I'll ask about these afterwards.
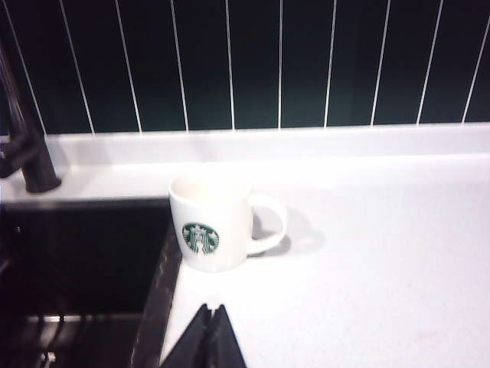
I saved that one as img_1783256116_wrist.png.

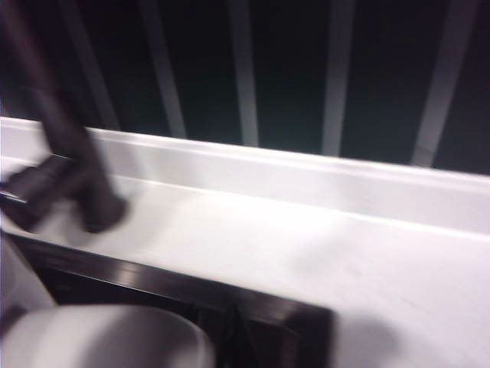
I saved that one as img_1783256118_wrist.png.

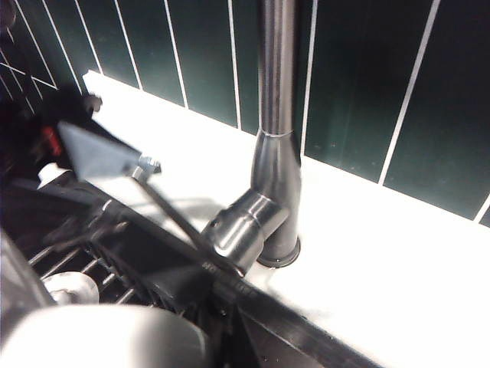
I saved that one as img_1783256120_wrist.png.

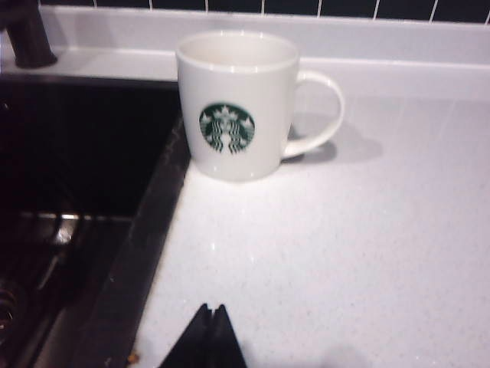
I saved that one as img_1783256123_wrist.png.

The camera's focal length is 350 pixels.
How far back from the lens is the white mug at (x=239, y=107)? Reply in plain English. In camera coordinates, the white mug at (x=239, y=107) has a depth of 22.9 cm.
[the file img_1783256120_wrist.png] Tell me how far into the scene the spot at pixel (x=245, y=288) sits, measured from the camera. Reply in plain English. From where the picture was taken, the spot at pixel (x=245, y=288) is about 30.1 cm away.
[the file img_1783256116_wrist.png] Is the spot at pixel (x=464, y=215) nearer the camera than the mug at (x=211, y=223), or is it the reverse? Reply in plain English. Comparing the spot at pixel (x=464, y=215) and the mug at (x=211, y=223), the smaller distance from the camera belongs to the mug at (x=211, y=223).
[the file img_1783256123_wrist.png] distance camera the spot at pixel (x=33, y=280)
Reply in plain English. The depth of the spot at pixel (x=33, y=280) is 42.4 cm.
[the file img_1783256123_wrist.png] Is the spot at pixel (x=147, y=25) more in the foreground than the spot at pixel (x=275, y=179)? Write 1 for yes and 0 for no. 0
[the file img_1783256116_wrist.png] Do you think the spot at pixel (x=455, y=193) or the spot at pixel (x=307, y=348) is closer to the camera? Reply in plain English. Checking the spot at pixel (x=455, y=193) against the spot at pixel (x=307, y=348), the one with less depth is the spot at pixel (x=307, y=348).
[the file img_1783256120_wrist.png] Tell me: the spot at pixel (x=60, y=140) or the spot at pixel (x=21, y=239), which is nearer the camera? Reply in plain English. Of the spot at pixel (x=21, y=239) and the spot at pixel (x=60, y=140), the one nearer the lens is the spot at pixel (x=21, y=239).
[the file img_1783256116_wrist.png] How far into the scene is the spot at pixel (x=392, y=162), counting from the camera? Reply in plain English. The depth of the spot at pixel (x=392, y=162) is 59.0 cm.
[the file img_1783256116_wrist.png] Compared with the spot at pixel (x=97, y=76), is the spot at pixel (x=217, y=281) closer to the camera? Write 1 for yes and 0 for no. 1
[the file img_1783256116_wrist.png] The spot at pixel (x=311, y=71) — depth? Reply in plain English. As far as I can tell, the spot at pixel (x=311, y=71) is 53.8 cm from the camera.
